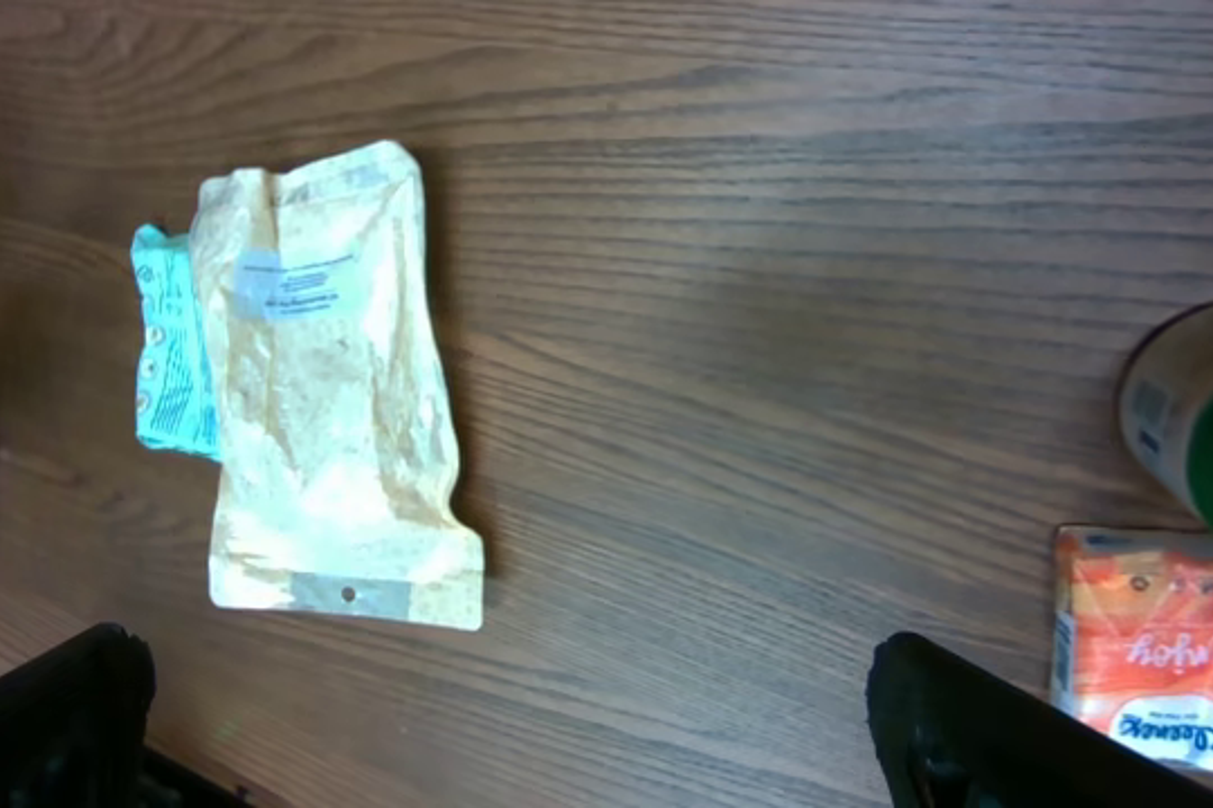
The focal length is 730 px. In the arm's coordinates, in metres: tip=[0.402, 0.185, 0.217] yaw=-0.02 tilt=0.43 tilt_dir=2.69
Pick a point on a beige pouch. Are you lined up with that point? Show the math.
Beige pouch: at (333, 384)
Where the gripper would land: (739, 361)
Offset right in the picture ≈ -0.176 m
Offset up in the picture ≈ -0.020 m
Picture right, in the arm's axes = (cos(yaw), sin(yaw)) = (cos(-0.02), sin(-0.02)) = (1.000, -0.020)
Picture up, in the arm's axes = (-sin(yaw), cos(yaw)) = (0.020, 1.000)
Move = offset right * picture right + offset up * picture up = -0.176 * (1.000, -0.020) + (-0.020) * (0.020, 1.000) = (-0.176, -0.016) m
New position = tip + move = (0.402, 0.185) + (-0.176, -0.016) = (0.226, 0.169) m
Length of the move = sqrt((-0.176)^2 + (-0.016)^2) = 0.177 m
Lined up (within 0.02 m)? 0.177 >= 0.02, so no
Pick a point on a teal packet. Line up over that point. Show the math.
Teal packet: at (171, 357)
Where the gripper would land: (739, 361)
Offset right in the picture ≈ -0.295 m
Offset up in the picture ≈ -0.019 m
Picture right, in the arm's axes = (cos(yaw), sin(yaw)) = (cos(-0.02), sin(-0.02)) = (1.000, -0.020)
Picture up, in the arm's axes = (-sin(yaw), cos(yaw)) = (0.020, 1.000)
Move = offset right * picture right + offset up * picture up = -0.295 * (1.000, -0.020) + (-0.019) * (0.020, 1.000) = (-0.295, -0.013) m
New position = tip + move = (0.402, 0.185) + (-0.295, -0.013) = (0.107, 0.172) m
Length of the move = sqrt((-0.295)^2 + (-0.013)^2) = 0.295 m
Already lined up (within 0.02 m)? 0.295 >= 0.02, so no
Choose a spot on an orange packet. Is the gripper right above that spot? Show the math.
Orange packet: at (1148, 652)
Where the gripper would land: (739, 361)
Offset right in the picture ≈ 0.139 m
Offset up in the picture ≈ -0.078 m
Picture right, in the arm's axes = (cos(yaw), sin(yaw)) = (cos(-0.02), sin(-0.02)) = (1.000, -0.020)
Picture up, in the arm's axes = (-sin(yaw), cos(yaw)) = (0.020, 1.000)
Move = offset right * picture right + offset up * picture up = 0.139 * (1.000, -0.020) + (-0.078) * (0.020, 1.000) = (0.137, -0.081) m
New position = tip + move = (0.402, 0.185) + (0.137, -0.081) = (0.539, 0.104) m
Length of the move = sqrt(0.137^2 + (-0.081)^2) = 0.159 m
Lined up (within 0.02 m)? 0.159 >= 0.02, so no
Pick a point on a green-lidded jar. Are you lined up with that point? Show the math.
Green-lidded jar: at (1193, 416)
Where the gripper would land: (739, 361)
Offset right in the picture ≈ 0.124 m
Offset up in the picture ≈ 0.006 m (as if seen from straight overhead; perspective puts the point's pixel below the landing spot)
Picture right, in the arm's axes = (cos(yaw), sin(yaw)) = (cos(-0.02), sin(-0.02)) = (1.000, -0.020)
Picture up, in the arm's axes = (-sin(yaw), cos(yaw)) = (0.020, 1.000)
Move = offset right * picture right + offset up * picture up = 0.124 * (1.000, -0.020) + 0.006 * (0.020, 1.000) = (0.124, 0.004) m
New position = tip + move = (0.402, 0.185) + (0.124, 0.004) = (0.526, 0.189) m
Length of the move = sqrt(0.124^2 + 0.004^2) = 0.124 m
Lined up (within 0.02 m)? 0.124 >= 0.02, so no
